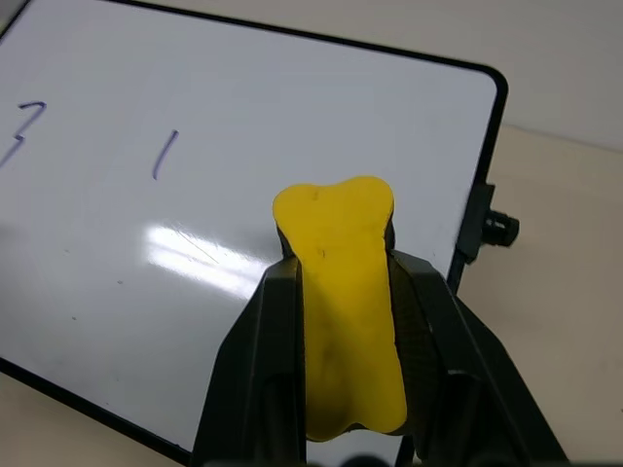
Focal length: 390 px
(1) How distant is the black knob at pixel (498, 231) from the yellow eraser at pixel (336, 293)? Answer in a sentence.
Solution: It's about 9.2 centimeters.
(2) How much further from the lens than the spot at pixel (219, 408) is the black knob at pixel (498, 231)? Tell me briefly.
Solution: 9.2 centimeters behind.
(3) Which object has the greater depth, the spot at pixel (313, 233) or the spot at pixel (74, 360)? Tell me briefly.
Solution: the spot at pixel (74, 360)
